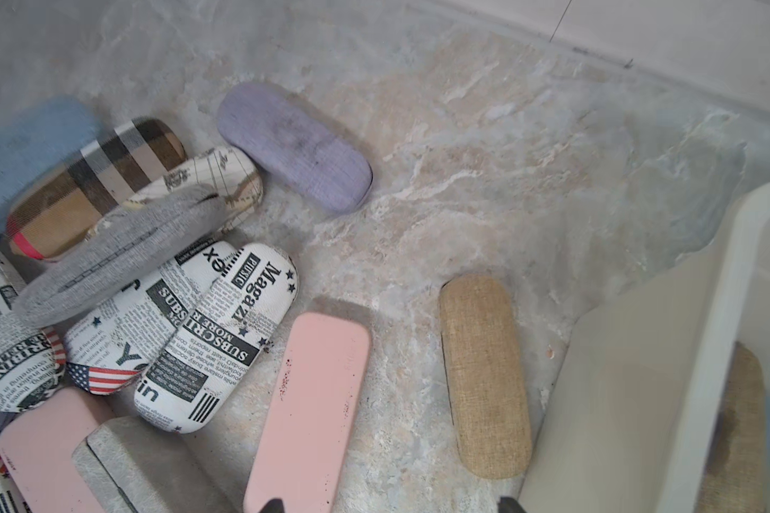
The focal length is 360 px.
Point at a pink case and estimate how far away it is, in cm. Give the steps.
Pixel: (312, 412)
Edge pixels: (268, 413), (349, 435)
Apparent size = √((349 - 268)² + (435 - 413)²) = 84 px
Real size ≈ 7.0 cm
Distance = focal length × real size / apparent size = 360 × 7.0 / 84 = 30.0 cm
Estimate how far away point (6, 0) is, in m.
0.400
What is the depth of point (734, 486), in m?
0.250
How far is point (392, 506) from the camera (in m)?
0.311
